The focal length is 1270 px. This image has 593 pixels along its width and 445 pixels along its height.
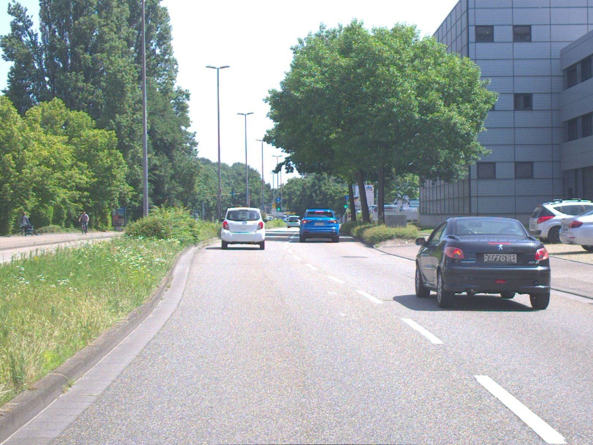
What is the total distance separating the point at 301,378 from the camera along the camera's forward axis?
1144 centimetres

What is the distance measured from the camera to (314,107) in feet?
212

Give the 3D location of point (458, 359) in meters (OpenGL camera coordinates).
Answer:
(1.64, -1.38, -12.83)

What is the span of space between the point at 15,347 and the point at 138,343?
3.96m

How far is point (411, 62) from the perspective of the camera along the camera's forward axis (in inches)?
2484

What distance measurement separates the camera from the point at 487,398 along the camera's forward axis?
1026cm

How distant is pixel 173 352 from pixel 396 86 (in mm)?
52423

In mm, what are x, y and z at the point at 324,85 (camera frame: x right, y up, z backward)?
(1384, 6790, -63494)

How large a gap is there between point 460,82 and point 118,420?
56.4m

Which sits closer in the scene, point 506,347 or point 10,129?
point 506,347

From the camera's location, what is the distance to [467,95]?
66.4 m

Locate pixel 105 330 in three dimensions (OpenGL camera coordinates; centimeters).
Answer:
(-196, -110, -1309)

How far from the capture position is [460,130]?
209ft

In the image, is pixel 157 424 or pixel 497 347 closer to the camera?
pixel 157 424

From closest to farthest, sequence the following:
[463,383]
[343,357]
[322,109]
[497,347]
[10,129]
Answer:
[463,383]
[343,357]
[497,347]
[322,109]
[10,129]

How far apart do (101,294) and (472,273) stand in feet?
17.0

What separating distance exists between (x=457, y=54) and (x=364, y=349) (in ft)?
177

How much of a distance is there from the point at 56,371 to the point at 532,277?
9053 mm

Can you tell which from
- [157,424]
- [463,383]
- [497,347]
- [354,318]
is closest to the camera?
[157,424]

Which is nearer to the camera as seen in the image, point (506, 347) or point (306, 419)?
point (306, 419)

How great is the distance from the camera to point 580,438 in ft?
28.1

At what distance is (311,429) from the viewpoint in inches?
347

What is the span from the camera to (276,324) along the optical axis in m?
16.8
